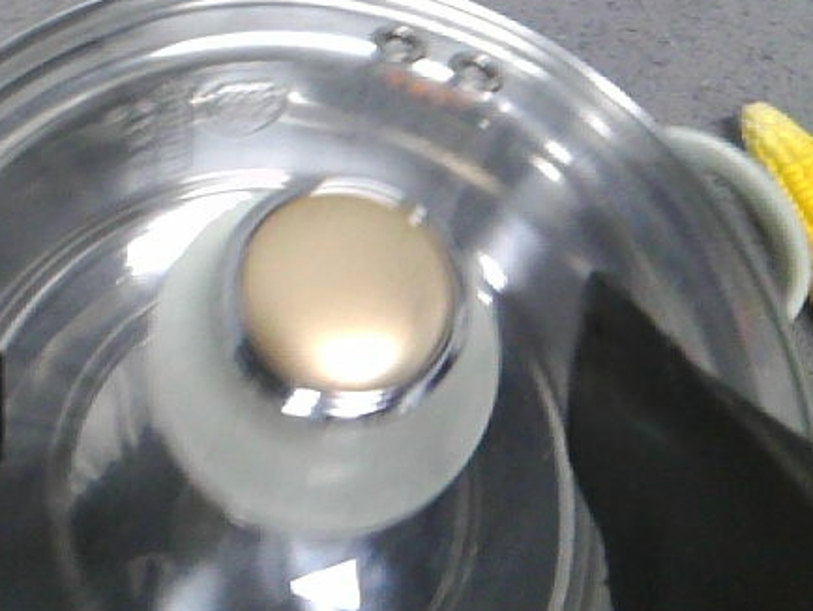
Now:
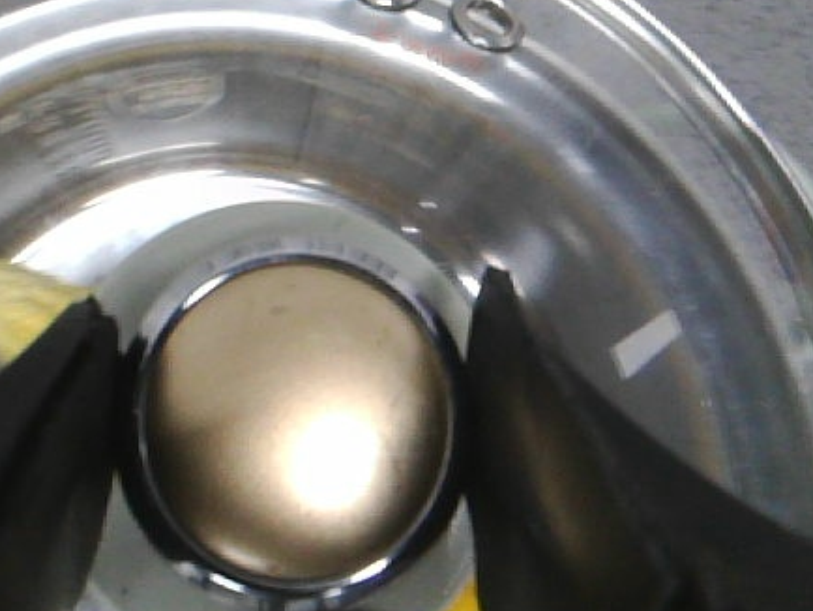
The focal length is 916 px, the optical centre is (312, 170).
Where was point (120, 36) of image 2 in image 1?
[222, 52]
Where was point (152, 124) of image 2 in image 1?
[234, 137]
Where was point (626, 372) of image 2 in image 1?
hidden
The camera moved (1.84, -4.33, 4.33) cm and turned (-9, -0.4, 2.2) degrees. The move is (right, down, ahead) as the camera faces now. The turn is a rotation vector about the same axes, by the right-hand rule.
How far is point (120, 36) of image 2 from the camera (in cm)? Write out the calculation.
Match in image 1: (222, 52)
Lens distortion: small
Without the rotation = (222, 52) rotated by (9, 0.4, -2.2) degrees = (218, -95)
Parallax in y = -95 - 36 = -131 px
Pixels from centre = -95 - 170 = -265 px
Depth = (focal length · move down - pixels from centre · move ahead) / parallax = (916 · (-4.33) - (-265) · 4.33) / (-131) = (-3966.28 - (-1147.45)) / (-131) = -2818.83 / (-131) = 21.5 cm
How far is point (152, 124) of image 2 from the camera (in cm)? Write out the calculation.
Match in image 1: (234, 137)
Lens distortion: small
Without the rotation = (234, 137) rotated by (9, 0.4, -2.2) degrees = (235, -6)
Parallax in y = -6 - 124 = -130 px
Pixels from centre = -6 - 170 = -176 px
Depth = (focal length · move down - pixels from centre · move ahead) / parallax = (916 · (-4.33) - (-176) · 4.33) / (-130) = (-3966.28 - (-762.08)) / (-130) = -3204.2 / (-130) = 24.6 cm
